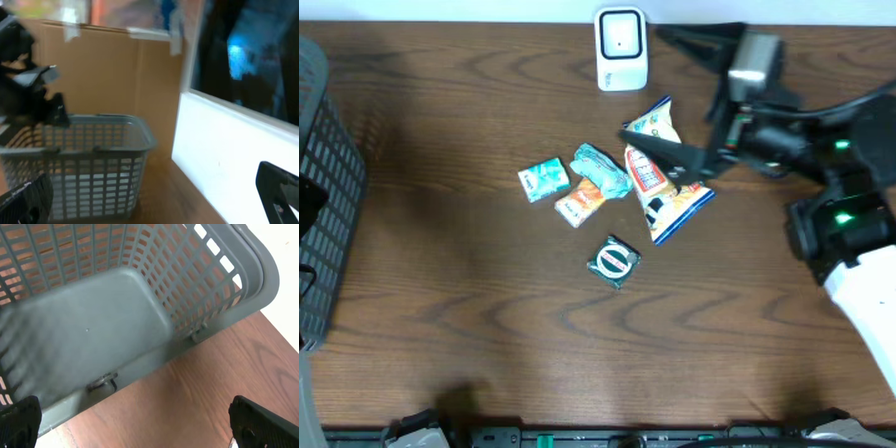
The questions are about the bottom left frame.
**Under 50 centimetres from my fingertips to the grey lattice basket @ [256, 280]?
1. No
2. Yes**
2

